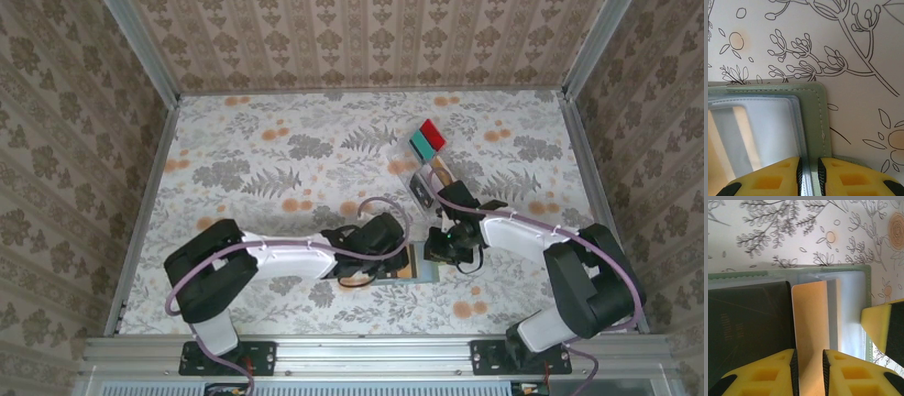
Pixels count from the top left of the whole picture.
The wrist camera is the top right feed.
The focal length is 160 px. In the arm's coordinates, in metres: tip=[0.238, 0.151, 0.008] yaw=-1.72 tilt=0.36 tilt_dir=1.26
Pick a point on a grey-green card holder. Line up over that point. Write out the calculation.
Grey-green card holder: pixel (814, 109)
Spot straight below the gripper: (811, 162)
Gap right in the picture ~ 0.001 m
Gap up in the picture ~ 0.034 m
Picture right, in the arm's axes = (cos(yaw), sin(yaw)) = (cos(-1.72), sin(-1.72)) = (-0.149, -0.989)
Picture up, in the arm's axes = (-sin(yaw), cos(yaw)) = (0.989, -0.149)
Move = gap right * picture right + gap up * picture up = 0.001 * (-0.149, -0.989) + 0.034 * (0.989, -0.149) = (0.033, -0.006) m
New position = tip + move = (0.238, 0.151) + (0.033, -0.006) = (0.271, 0.145) m
Length of the move = sqrt(0.033**2 + (-0.006)**2) = 0.034 m
Already lined up (within 0.02 m)? 0.034 >= 0.02, so no
